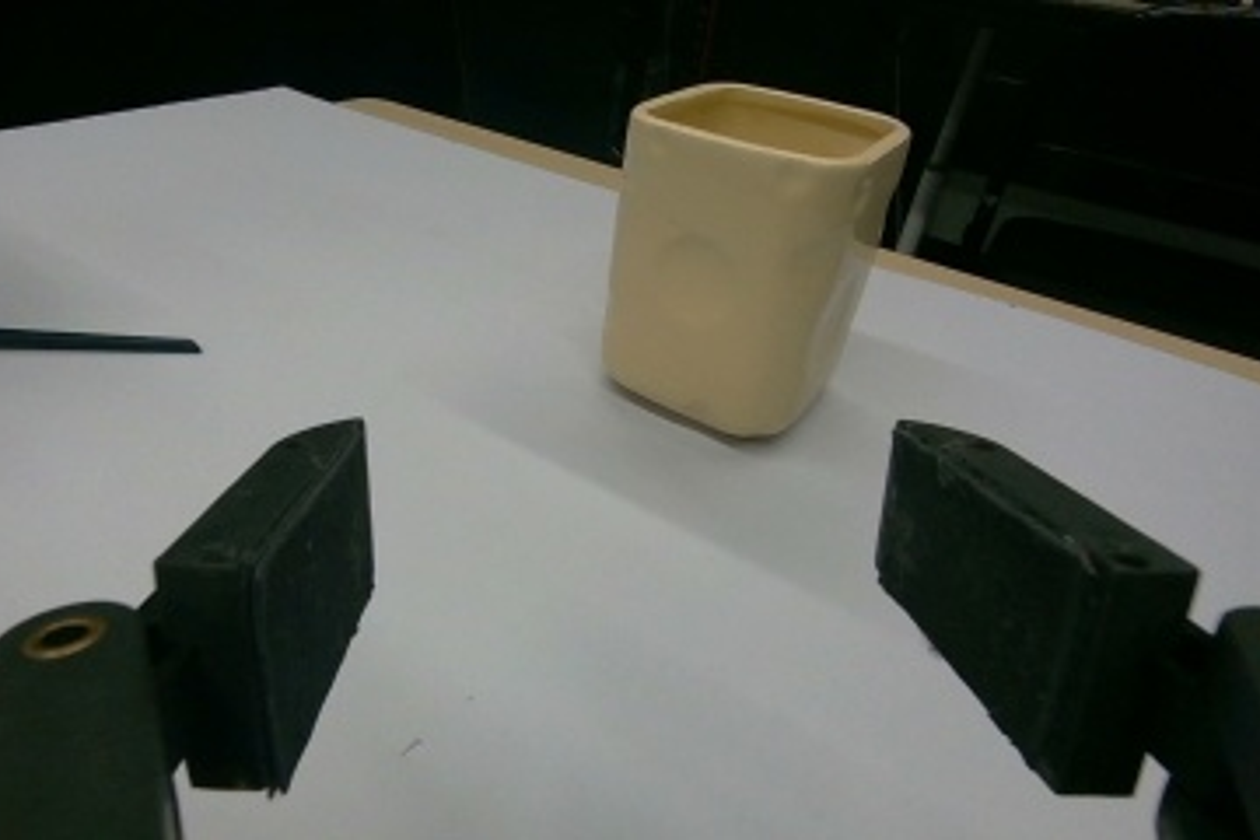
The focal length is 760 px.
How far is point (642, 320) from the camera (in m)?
0.286
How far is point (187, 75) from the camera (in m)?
1.312
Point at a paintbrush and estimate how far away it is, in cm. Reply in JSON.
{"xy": [29, 337], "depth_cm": 30.8}
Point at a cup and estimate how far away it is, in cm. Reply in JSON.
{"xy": [747, 253], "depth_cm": 24.8}
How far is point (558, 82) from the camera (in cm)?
163.8
